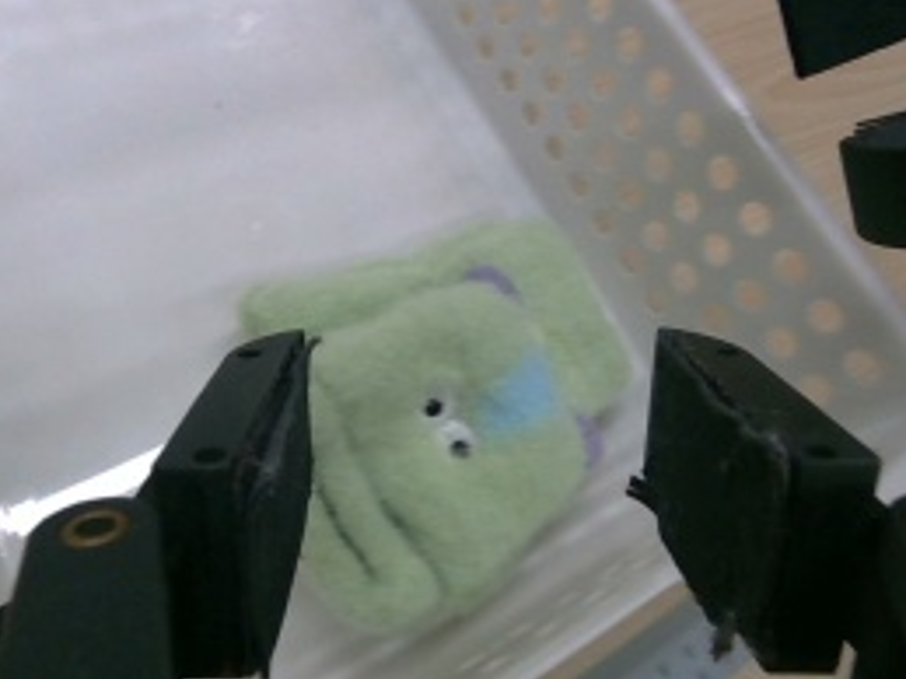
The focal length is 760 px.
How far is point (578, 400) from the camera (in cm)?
20.5
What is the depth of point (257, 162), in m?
0.24
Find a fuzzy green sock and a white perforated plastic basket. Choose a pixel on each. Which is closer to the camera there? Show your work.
Fuzzy green sock: at (470, 365), depth ≈ 17.3 cm
White perforated plastic basket: at (50, 120), depth ≈ 23.1 cm
Comparison: 17.3 < 23.1
Closer: fuzzy green sock
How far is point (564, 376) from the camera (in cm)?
20.4
